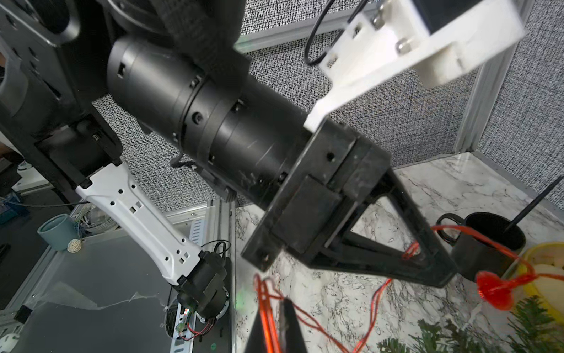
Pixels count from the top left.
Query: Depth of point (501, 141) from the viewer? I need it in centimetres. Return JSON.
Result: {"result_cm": 67.4}
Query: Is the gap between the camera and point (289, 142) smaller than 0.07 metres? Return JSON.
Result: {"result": false}
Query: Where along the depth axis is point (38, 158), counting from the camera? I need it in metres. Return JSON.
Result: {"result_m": 0.267}
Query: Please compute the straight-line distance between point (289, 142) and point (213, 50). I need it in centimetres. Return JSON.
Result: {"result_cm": 4.8}
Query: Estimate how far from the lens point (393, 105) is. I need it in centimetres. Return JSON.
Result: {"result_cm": 67.3}
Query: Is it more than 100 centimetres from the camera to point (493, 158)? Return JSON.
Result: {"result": false}
